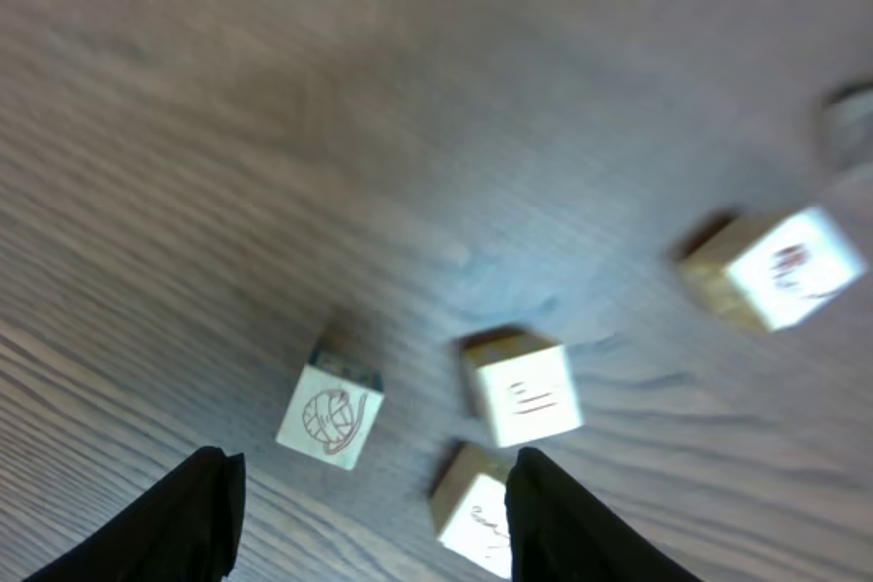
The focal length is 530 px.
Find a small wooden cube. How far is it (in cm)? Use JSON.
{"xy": [340, 390], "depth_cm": 18.2}
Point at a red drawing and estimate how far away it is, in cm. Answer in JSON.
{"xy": [332, 421], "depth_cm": 18.3}
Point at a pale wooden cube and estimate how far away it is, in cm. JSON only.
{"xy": [469, 498], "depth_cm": 18.5}
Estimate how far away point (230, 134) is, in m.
0.205
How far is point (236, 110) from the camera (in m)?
0.204
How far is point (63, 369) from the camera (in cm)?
21.3
